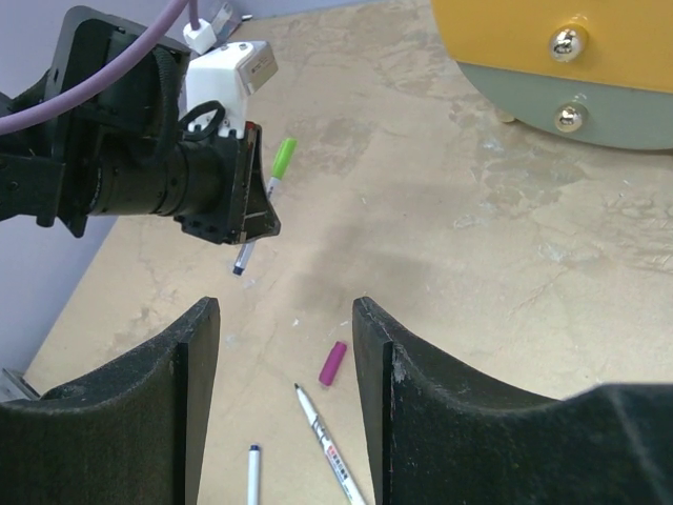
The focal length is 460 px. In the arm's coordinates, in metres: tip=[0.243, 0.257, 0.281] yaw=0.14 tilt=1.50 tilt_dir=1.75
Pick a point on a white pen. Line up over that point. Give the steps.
White pen: at (345, 479)
Going straight down, the gripper lands at: (465, 449)
Gap right in the image: about -0.099 m
Gap up in the image: about -0.013 m
Image right, in the arm's axes = (cos(yaw), sin(yaw)) = (cos(0.14), sin(0.14)) = (0.990, 0.140)
Image up, in the arm's axes = (-sin(yaw), cos(yaw)) = (-0.140, 0.990)
Move = gap right * image right + gap up * image up = -0.099 * (0.990, 0.140) + (-0.013) * (-0.140, 0.990) = (-0.096, -0.027) m
Target = tip + move = (0.243, 0.257) + (-0.096, -0.027) = (0.147, 0.230) m
Length of the move = sqrt((-0.096)^2 + (-0.027)^2) = 0.100 m
Lined up already (within 0.02 m)? 0.100 >= 0.02, so no
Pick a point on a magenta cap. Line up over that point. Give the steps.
Magenta cap: at (335, 357)
Going straight down, the gripper lands at: (465, 449)
Gap right in the image: about -0.097 m
Gap up in the image: about 0.089 m
Image right, in the arm's axes = (cos(yaw), sin(yaw)) = (cos(0.14), sin(0.14)) = (0.990, 0.140)
Image up, in the arm's axes = (-sin(yaw), cos(yaw)) = (-0.140, 0.990)
Move = gap right * image right + gap up * image up = -0.097 * (0.990, 0.140) + 0.089 * (-0.140, 0.990) = (-0.108, 0.075) m
Target = tip + move = (0.243, 0.257) + (-0.108, 0.075) = (0.135, 0.332) m
Length of the move = sqrt((-0.108)^2 + 0.075^2) = 0.131 m
Lined up already (within 0.02 m)? 0.131 >= 0.02, so no
